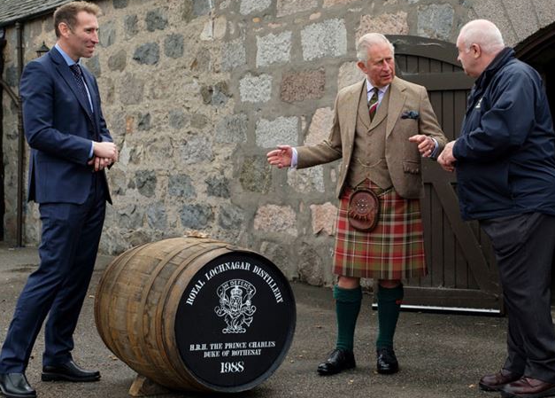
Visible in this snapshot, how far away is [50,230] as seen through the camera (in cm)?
447

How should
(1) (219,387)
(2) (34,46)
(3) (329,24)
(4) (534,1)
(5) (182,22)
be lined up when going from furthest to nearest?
(2) (34,46) → (5) (182,22) → (3) (329,24) → (4) (534,1) → (1) (219,387)

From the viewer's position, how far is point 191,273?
410 centimetres

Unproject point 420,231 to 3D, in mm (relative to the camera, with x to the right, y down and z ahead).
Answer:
(765, 175, 4895)

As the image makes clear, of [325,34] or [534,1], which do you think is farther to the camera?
[325,34]

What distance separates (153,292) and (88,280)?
0.76 meters

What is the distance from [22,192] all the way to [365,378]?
8494mm

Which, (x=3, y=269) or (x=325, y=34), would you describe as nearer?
(x=325, y=34)

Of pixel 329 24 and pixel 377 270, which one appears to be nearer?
pixel 377 270

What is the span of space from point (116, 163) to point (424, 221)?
15.1 ft

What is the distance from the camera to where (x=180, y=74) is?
937 cm

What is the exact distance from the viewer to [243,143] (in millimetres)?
8607

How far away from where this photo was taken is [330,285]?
776 centimetres

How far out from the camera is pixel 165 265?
13.9 ft

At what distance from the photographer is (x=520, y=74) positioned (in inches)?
169

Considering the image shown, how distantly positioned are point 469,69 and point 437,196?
89.9 inches

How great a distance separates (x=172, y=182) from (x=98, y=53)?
6.97 ft

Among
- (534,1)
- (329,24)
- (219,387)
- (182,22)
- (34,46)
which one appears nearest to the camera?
(219,387)

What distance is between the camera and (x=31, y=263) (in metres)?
10.2

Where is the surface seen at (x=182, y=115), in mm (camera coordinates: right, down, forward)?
(-963, -846, 9356)

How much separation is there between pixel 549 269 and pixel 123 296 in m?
2.02

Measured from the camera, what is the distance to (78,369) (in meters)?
4.74

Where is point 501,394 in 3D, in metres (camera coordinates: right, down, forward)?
(1.06, 0.92, 4.35)
